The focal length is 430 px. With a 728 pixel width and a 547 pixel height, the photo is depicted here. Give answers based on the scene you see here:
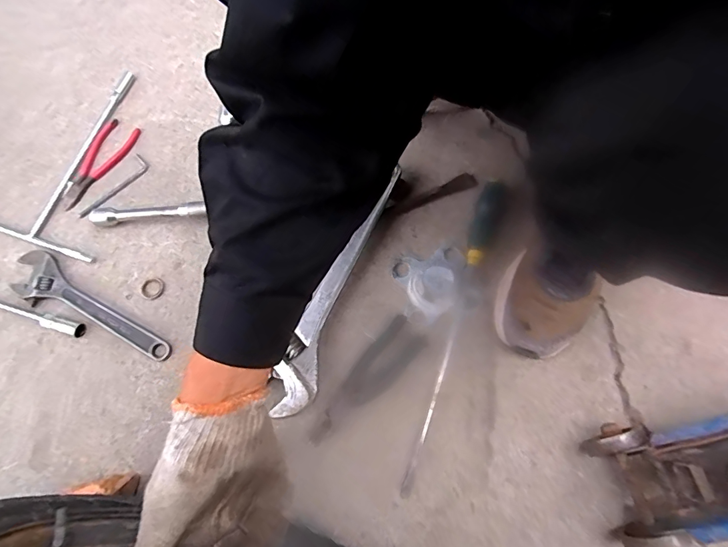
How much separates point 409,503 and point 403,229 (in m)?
0.34

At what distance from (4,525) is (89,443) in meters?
0.21

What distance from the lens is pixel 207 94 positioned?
660mm

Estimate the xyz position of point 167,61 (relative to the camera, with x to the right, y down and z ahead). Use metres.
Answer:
(-0.310, -0.335, 0.674)

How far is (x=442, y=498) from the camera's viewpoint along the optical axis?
1.611ft

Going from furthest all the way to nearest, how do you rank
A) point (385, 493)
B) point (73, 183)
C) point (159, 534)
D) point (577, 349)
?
point (73, 183)
point (577, 349)
point (385, 493)
point (159, 534)

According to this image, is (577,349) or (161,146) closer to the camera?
(577,349)

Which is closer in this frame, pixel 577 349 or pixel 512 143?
pixel 577 349

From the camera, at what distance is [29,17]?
0.69 m

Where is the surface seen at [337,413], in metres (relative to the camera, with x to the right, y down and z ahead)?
(-0.032, 0.168, 0.513)

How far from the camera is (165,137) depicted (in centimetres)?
63.9

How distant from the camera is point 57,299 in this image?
0.55 meters

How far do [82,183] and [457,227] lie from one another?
530 millimetres

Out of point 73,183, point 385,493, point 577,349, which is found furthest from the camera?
point 73,183

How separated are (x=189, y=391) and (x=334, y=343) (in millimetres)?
255

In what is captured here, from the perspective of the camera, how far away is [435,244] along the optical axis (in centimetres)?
57.7

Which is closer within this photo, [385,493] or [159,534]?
[159,534]

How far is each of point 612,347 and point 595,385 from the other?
55 millimetres

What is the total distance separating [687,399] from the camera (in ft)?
1.70

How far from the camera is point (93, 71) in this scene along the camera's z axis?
26.31 inches

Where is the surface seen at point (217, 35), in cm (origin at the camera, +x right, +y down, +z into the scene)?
(-23.7, -38.3, 68.9)

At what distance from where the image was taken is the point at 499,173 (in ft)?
2.05

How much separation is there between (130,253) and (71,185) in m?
0.14
